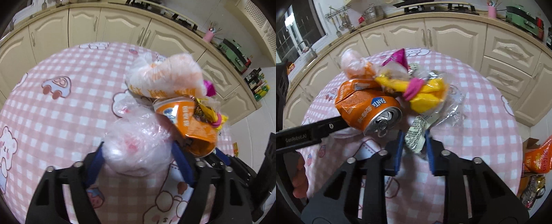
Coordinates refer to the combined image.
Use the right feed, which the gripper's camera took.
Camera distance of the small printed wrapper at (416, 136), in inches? 4.4
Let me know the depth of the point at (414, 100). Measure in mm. 106
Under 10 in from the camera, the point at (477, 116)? yep
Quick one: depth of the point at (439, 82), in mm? 108
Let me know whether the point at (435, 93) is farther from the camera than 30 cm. nope
